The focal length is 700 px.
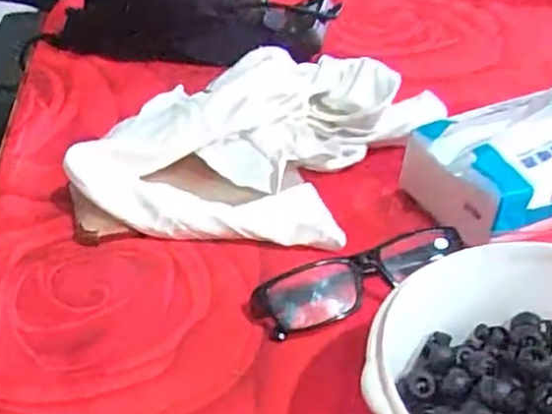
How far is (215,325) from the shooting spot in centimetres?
40.2

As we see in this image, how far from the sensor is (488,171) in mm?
457

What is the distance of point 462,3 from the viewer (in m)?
0.839

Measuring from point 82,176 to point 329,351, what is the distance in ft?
0.656

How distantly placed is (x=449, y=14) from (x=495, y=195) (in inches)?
17.15

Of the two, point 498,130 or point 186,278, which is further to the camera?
point 498,130

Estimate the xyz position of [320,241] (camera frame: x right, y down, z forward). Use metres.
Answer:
(0.028, 0.022, 0.453)

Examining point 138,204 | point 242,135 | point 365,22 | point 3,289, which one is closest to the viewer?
point 3,289

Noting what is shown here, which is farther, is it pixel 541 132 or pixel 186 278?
pixel 541 132

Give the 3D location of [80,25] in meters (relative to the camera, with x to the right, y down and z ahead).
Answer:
(-0.204, -0.190, 0.718)

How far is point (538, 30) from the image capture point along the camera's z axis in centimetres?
81.1

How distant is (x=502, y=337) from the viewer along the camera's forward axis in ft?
1.195

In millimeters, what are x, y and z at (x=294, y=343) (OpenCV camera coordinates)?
(10, 77, 392)

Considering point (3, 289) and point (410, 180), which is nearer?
point (3, 289)

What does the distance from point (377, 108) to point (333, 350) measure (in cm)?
21.4

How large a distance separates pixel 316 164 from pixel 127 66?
0.258 meters

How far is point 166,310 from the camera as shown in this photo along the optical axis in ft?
1.326

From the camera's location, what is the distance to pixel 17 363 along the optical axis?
0.365m

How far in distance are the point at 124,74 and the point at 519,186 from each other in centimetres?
40.1

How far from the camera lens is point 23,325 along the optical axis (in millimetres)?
386

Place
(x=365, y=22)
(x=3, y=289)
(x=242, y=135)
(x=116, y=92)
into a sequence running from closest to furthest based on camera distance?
(x=3, y=289) → (x=242, y=135) → (x=116, y=92) → (x=365, y=22)

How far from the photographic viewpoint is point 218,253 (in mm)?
455

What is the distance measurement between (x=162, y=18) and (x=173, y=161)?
0.877ft
